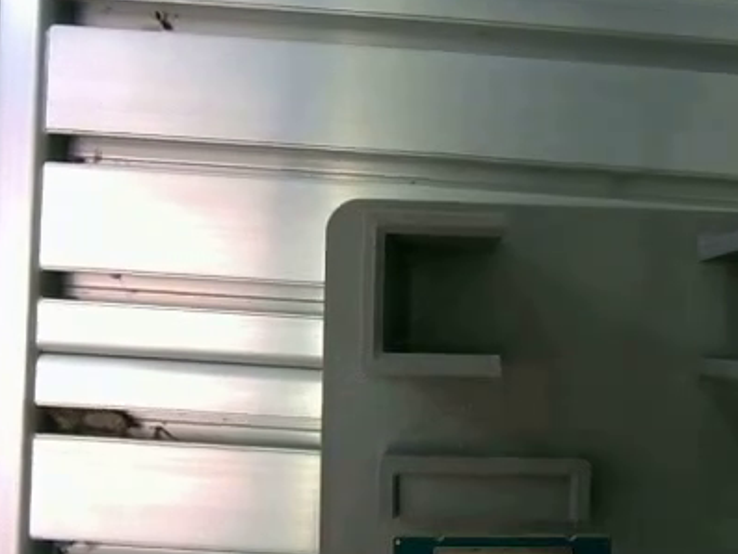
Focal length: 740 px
In camera coordinates, the surface at 41,43 has a depth of 23 centimeters.
From where the picture was taken, the surface at 212,316 is about 22 centimeters away.
From the look of it, the surface at 268,192 is 22 centimeters from the camera.
